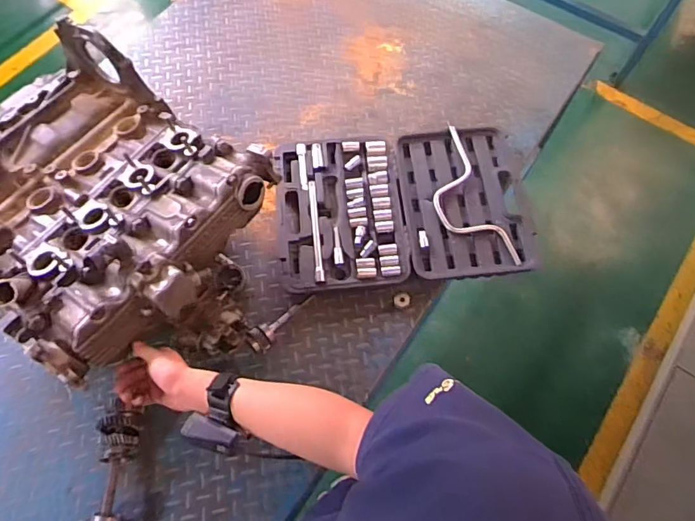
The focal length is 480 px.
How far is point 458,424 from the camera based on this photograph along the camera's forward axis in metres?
0.345

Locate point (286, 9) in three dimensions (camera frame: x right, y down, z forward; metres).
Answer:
(-0.176, -0.723, 1.389)

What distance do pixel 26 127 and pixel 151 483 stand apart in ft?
2.236

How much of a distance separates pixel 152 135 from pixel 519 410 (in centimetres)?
152.3

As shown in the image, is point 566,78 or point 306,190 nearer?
point 306,190

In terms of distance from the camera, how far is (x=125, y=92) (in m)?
0.913

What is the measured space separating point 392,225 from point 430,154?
228 millimetres

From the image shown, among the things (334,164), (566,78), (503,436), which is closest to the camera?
(503,436)

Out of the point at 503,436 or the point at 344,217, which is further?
the point at 344,217

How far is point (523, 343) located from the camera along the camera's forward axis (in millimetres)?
1848

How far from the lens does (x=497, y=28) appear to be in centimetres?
139.2

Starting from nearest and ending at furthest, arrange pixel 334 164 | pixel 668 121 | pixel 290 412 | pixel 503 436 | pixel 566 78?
pixel 503 436, pixel 290 412, pixel 334 164, pixel 566 78, pixel 668 121

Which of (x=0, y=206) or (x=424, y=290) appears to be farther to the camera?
(x=424, y=290)

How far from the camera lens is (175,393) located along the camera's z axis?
2.139 ft

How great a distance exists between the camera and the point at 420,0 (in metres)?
1.453

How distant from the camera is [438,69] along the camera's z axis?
4.340 ft

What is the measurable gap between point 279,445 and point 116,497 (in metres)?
0.489

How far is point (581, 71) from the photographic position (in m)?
1.292

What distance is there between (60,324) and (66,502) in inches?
17.73

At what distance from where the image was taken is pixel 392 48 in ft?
4.460

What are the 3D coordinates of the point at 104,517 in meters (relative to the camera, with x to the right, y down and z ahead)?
(-0.419, 0.444, 0.833)

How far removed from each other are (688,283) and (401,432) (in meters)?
1.850

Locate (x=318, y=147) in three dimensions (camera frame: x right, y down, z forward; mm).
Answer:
(-71, -271, 1161)
